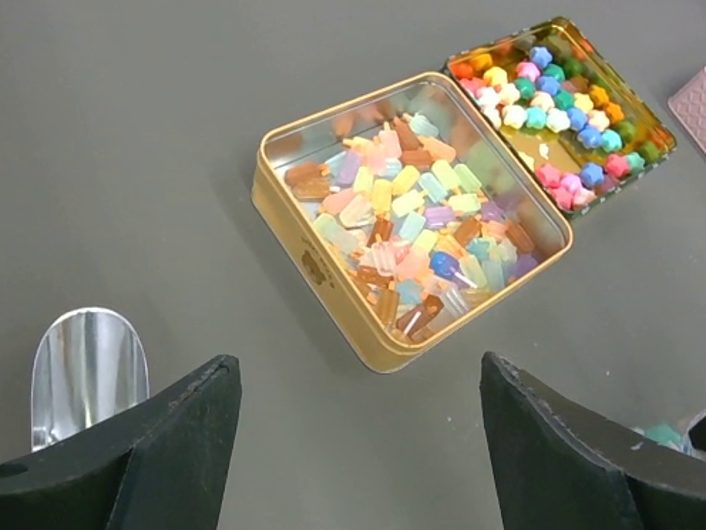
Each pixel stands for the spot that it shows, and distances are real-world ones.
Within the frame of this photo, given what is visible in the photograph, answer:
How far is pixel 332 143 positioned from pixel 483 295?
170 millimetres

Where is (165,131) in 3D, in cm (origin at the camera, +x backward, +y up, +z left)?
(-43.3, 10.2, 14.4)

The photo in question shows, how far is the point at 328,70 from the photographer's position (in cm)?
50.4

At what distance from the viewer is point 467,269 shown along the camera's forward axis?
0.436 m

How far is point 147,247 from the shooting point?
0.389 metres

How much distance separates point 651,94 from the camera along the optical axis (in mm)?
613

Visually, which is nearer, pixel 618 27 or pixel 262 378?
pixel 262 378

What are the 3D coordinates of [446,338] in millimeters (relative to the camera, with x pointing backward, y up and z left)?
(-418, -56, -70)

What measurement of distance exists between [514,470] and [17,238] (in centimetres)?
36.7

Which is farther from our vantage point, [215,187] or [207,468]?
[215,187]

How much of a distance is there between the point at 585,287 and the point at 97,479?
1.532 feet

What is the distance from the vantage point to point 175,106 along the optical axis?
44.6cm

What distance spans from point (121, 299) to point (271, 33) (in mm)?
278

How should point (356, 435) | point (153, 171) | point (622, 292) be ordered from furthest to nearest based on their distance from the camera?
point (622, 292)
point (153, 171)
point (356, 435)

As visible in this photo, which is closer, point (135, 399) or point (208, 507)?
point (208, 507)

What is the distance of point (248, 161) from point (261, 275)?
0.321ft

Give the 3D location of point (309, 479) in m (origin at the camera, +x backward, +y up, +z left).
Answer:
(-0.349, -0.137, 0.028)

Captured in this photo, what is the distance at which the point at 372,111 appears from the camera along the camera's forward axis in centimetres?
45.7

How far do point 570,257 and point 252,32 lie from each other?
1.121 feet

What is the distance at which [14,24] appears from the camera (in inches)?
17.31

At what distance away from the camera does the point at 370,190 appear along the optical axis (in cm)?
44.9

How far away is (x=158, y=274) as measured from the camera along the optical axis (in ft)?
1.254

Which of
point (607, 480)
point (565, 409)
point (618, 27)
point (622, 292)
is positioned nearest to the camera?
point (607, 480)
